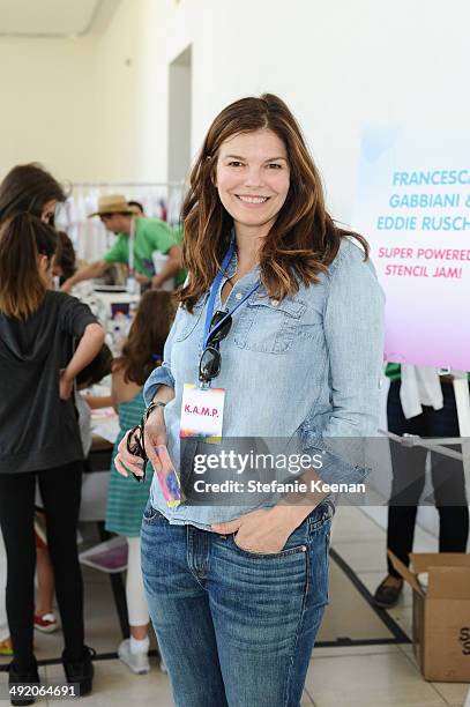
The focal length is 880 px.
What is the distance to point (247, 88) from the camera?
19.4 feet

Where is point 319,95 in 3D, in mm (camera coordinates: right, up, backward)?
(439, 1345, -4586)

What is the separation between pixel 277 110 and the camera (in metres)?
1.36

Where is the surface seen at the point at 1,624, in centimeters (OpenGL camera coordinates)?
(-75, -87, -282)

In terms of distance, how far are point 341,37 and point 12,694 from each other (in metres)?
3.25

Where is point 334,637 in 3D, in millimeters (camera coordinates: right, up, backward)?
(340, -971, -3016)

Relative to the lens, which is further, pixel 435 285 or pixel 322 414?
pixel 435 285

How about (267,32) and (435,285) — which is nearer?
(435,285)

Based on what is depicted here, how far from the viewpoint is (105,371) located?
2.76m

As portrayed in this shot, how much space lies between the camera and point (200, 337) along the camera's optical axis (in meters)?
1.39

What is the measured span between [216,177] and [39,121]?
12.8 metres

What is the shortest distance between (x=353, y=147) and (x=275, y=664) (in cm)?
324

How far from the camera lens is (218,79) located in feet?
21.8

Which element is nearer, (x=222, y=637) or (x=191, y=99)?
(x=222, y=637)

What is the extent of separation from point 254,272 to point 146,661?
5.79 feet

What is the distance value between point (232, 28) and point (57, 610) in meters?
4.46

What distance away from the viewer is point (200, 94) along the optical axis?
24.2ft

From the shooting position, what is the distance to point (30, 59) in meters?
13.4

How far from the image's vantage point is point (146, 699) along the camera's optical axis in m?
2.58

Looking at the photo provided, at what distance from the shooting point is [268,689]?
1.34m

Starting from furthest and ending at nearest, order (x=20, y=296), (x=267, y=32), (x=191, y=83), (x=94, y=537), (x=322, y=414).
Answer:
(x=191, y=83)
(x=267, y=32)
(x=94, y=537)
(x=20, y=296)
(x=322, y=414)

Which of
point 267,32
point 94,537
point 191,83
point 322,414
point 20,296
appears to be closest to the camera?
point 322,414

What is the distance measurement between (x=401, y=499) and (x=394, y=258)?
2.40 ft
